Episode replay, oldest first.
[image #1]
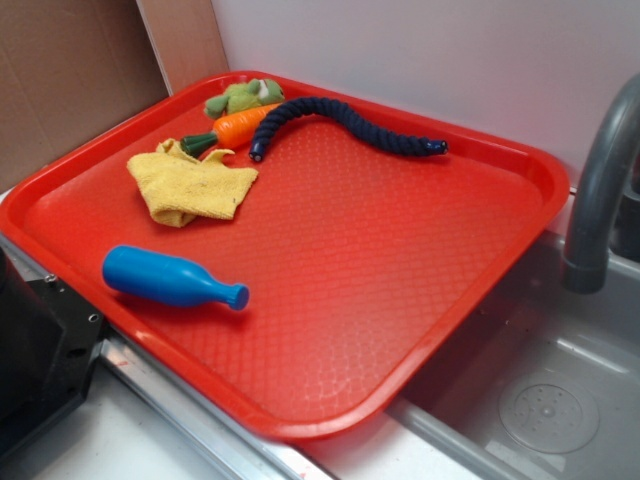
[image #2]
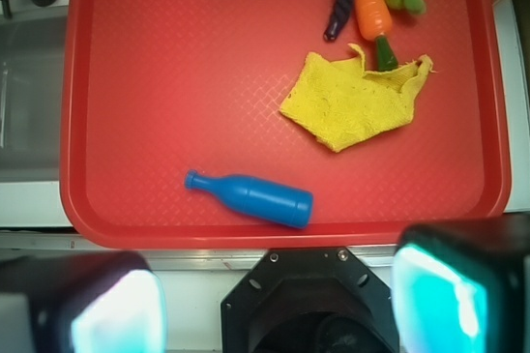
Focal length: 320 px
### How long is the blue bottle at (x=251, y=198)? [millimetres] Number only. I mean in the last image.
114

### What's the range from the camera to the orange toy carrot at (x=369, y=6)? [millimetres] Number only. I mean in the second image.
282

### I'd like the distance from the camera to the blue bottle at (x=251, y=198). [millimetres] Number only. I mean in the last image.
266

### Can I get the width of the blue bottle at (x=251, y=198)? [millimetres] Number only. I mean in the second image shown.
33

